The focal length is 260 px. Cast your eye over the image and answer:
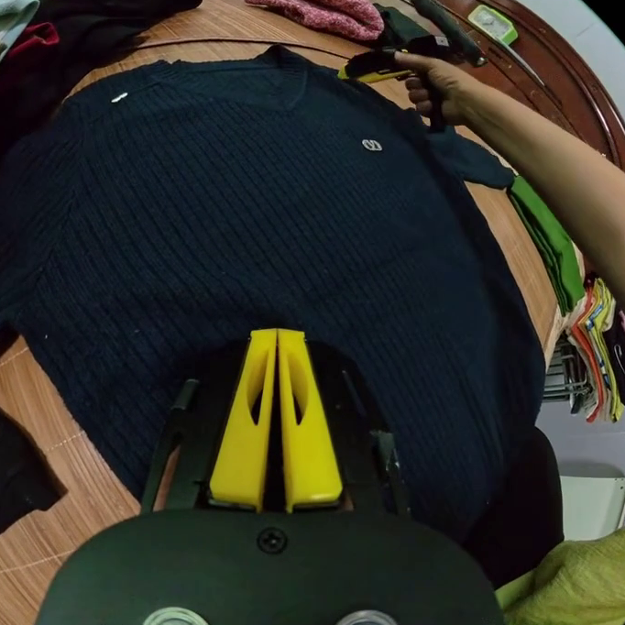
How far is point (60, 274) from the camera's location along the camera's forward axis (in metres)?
0.130

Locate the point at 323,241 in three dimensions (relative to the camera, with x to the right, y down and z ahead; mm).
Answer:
(12, -66, 240)

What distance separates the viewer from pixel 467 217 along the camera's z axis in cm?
37.7

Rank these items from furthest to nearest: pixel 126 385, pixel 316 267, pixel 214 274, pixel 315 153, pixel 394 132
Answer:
pixel 394 132
pixel 315 153
pixel 316 267
pixel 214 274
pixel 126 385

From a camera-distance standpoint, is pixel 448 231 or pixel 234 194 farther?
pixel 448 231

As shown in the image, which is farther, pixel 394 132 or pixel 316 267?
pixel 394 132

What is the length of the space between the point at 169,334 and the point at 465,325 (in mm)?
313

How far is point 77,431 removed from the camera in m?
0.120

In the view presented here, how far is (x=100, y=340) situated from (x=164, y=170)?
0.524 feet

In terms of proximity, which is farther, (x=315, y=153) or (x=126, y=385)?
(x=315, y=153)

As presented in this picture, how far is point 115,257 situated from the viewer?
0.510 feet

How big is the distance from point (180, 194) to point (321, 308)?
156mm

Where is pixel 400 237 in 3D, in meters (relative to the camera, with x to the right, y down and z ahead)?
(0.103, -0.086, 0.288)

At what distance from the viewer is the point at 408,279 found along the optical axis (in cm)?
26.9

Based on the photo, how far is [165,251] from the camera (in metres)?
0.174

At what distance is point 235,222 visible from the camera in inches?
8.19

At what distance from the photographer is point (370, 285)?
9.58 inches

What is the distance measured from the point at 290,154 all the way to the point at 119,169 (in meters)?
0.180

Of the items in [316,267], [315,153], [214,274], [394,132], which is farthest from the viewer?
[394,132]

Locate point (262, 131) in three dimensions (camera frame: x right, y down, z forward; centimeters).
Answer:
(-4.9, -21.1, 25.8)

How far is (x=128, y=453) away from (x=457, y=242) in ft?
1.421

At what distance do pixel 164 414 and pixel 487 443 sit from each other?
35.3 centimetres

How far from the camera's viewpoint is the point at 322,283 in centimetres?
22.2
